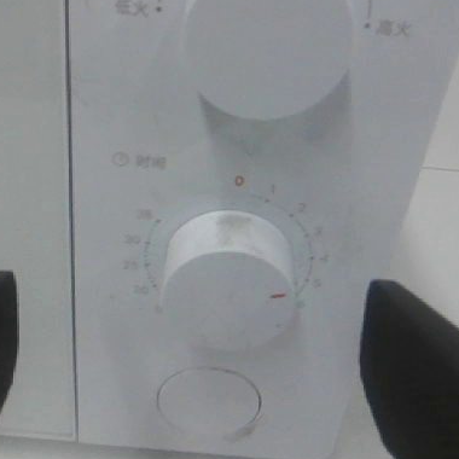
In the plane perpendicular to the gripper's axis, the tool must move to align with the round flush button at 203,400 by zero centimetres to the right and eight centimetres down.
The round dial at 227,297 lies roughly four centimetres from the fingertips.
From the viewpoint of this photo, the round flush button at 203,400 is twenty-one centimetres away.
